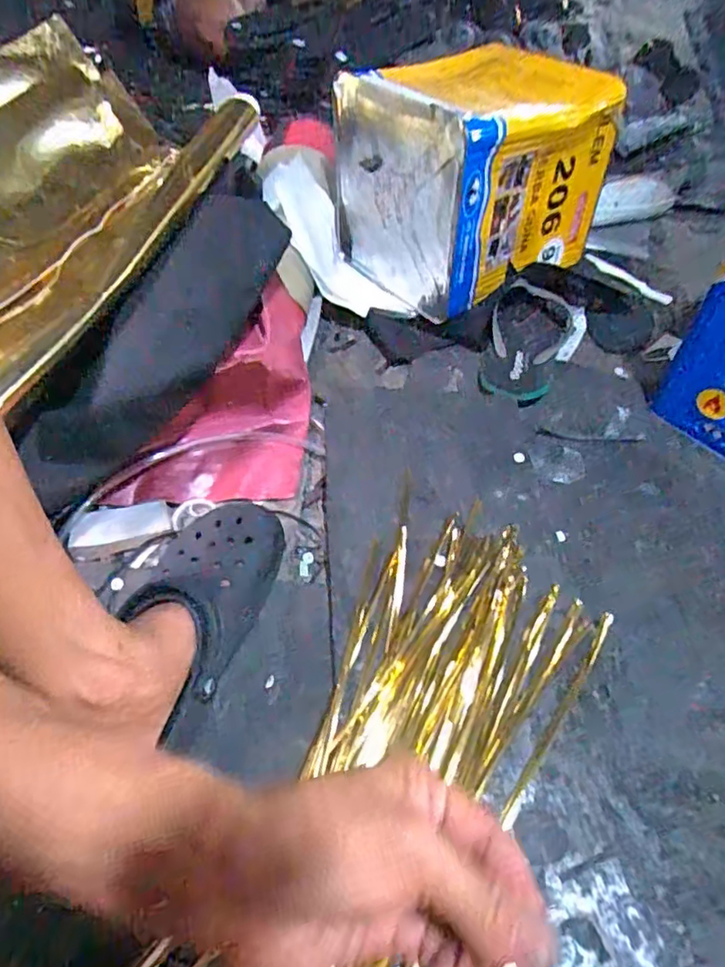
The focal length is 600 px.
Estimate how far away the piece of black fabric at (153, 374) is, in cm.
64.5
